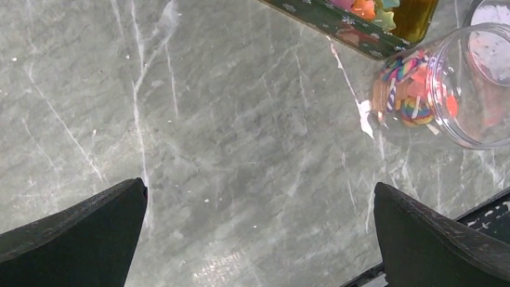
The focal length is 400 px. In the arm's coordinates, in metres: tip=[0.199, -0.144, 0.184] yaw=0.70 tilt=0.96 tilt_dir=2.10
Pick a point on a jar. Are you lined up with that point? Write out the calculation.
Jar: at (443, 94)
Going straight down, the gripper lands at: (215, 175)
Error right in the picture: about 0.150 m
Error up in the picture: about 0.059 m
Picture right, in the arm's axes = (cos(yaw), sin(yaw)) = (cos(0.70), sin(0.70)) = (0.765, 0.644)
Picture up, in the arm's axes = (-sin(yaw), cos(yaw)) = (-0.644, 0.765)
Move = error right * picture right + error up * picture up = 0.150 * (0.765, 0.644) + 0.059 * (-0.644, 0.765) = (0.077, 0.142) m
Goal = tip + move = (0.199, -0.144) + (0.077, 0.142) = (0.276, -0.002) m
Distance to move = sqrt(0.077^2 + 0.142^2) = 0.162 m
Lined up (within 0.02 m)? 0.162 >= 0.02, so no
